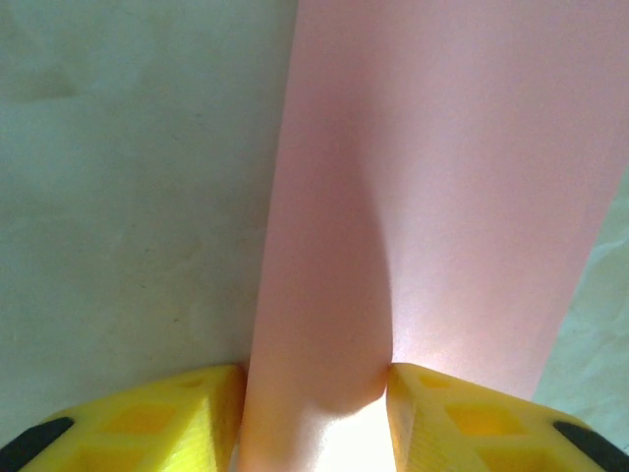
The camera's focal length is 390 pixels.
Given the spot at pixel (416, 315) and the spot at pixel (114, 420), the farther one from the lens is the spot at pixel (416, 315).
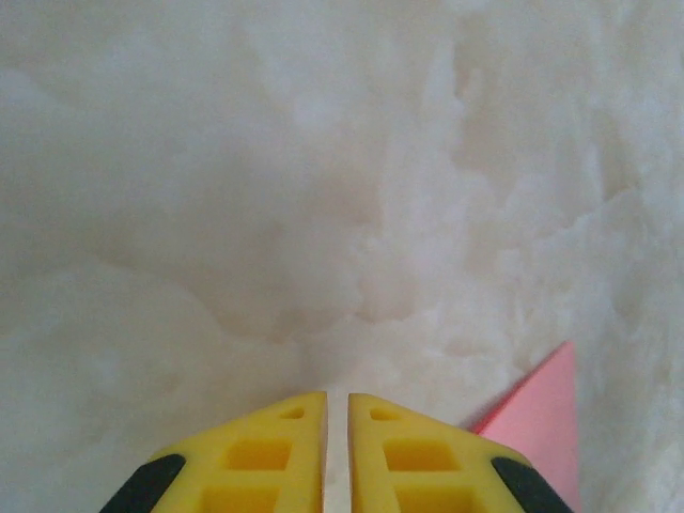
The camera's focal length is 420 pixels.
Given the spot at pixel (42, 492) and the spot at pixel (375, 280), the farther one from the lens is the spot at pixel (375, 280).
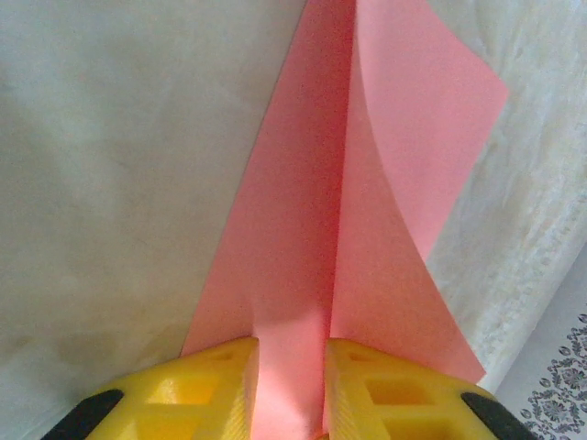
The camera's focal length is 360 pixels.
Given the spot at pixel (549, 394) and the spot at pixel (260, 356), the farther one from the lens is the spot at pixel (549, 394).
